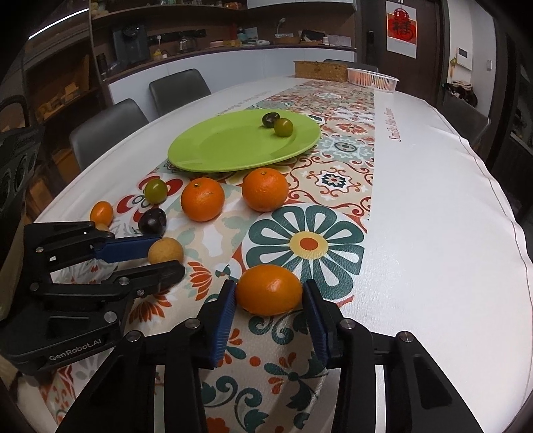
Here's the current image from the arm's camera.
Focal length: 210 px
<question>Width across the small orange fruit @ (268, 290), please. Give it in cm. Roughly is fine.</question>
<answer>approximately 4 cm</answer>
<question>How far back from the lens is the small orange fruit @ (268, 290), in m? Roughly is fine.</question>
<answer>approximately 0.11 m</answer>
